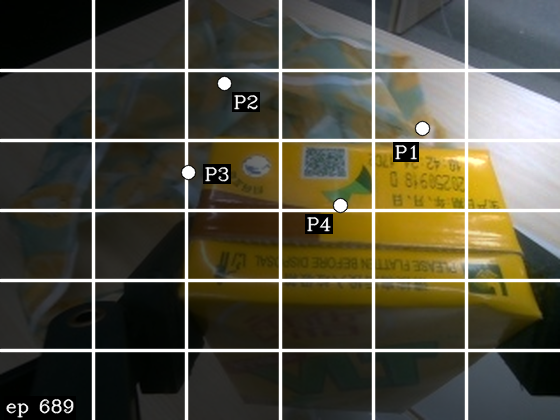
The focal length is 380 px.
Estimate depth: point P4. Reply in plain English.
The camera is separated from point P4 by 2.8 inches.
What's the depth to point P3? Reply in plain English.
Point P3 appears at a camera distance of 13.1 inches.
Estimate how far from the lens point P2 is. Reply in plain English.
Relative to the camera, point P2 sits at a depth of 13.4 inches.
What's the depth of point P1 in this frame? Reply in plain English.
The estimated depth of point P1 from the camera is 10.2 inches.
